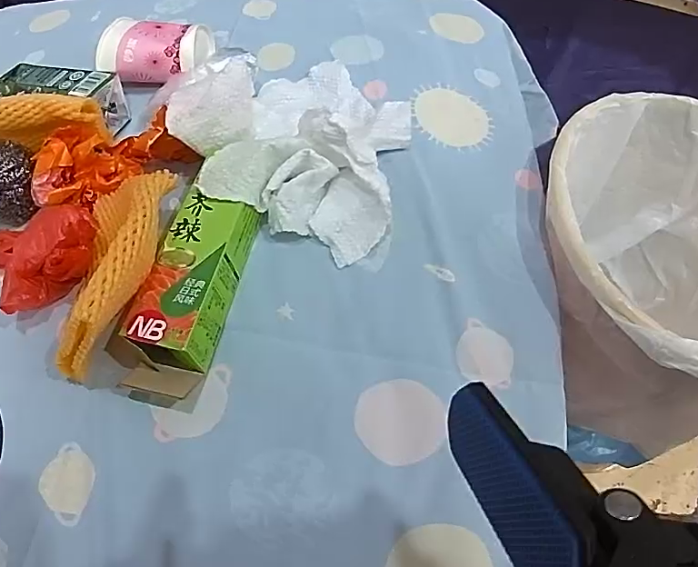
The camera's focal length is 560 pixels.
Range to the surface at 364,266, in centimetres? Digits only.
33
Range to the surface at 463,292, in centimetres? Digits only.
33
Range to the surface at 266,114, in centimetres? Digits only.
40
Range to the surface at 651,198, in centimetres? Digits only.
46
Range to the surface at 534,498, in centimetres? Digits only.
8
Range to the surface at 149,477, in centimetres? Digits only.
26
